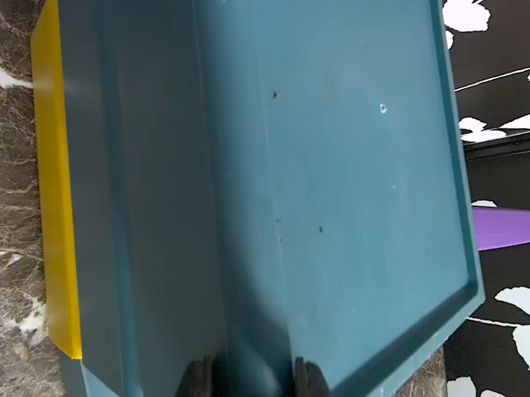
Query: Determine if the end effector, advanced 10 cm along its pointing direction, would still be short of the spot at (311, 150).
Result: no
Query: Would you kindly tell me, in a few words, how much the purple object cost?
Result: Sorry, the photo can't show that
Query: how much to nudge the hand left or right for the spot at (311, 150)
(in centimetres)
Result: right by 1.7 cm
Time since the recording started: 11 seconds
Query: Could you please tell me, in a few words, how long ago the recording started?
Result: 11 seconds ago
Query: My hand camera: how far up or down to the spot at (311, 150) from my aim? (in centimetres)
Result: up by 4.2 cm
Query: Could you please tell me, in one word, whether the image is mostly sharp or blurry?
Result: Sharp
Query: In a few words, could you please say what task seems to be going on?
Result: Possibly handling a blue container
